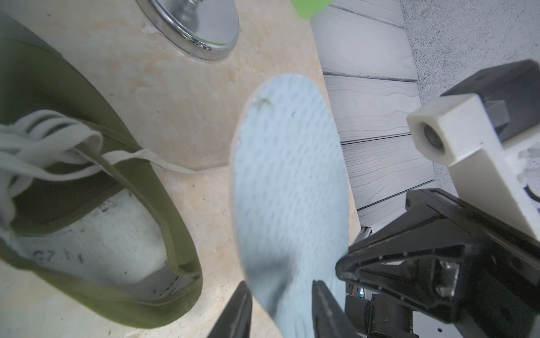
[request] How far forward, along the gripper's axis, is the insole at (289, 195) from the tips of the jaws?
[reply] 1.2 centimetres.
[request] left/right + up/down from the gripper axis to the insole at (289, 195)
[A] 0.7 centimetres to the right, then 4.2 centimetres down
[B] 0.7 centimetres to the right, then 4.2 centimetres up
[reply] B
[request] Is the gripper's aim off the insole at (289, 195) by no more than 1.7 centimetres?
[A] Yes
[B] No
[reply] B
